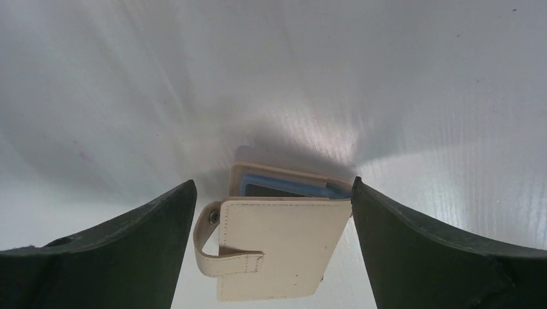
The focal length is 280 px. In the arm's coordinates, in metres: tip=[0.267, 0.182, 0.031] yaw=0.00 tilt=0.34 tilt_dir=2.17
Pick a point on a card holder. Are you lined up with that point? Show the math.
Card holder: at (280, 231)
Spot straight below the gripper: (280, 160)
Offset right in the image ≈ 0.005 m
Offset up in the image ≈ -0.034 m
Image right, in the arm's axes = (cos(yaw), sin(yaw)) = (cos(0.00), sin(0.00)) = (1.000, 0.000)
Image up, in the arm's axes = (-sin(yaw), cos(yaw)) = (0.000, 1.000)
Move = offset right × image right + offset up × image up = 0.005 × (1.000, 0.000) + (-0.034) × (0.000, 1.000) = (0.005, -0.034) m
Target = tip + move = (0.267, 0.182) + (0.005, -0.034) = (0.272, 0.148) m
Distance to move = √(0.005² + (-0.034)²) = 0.034 m
Lined up (within 0.02 m)? 0.034 ≥ 0.02, so no
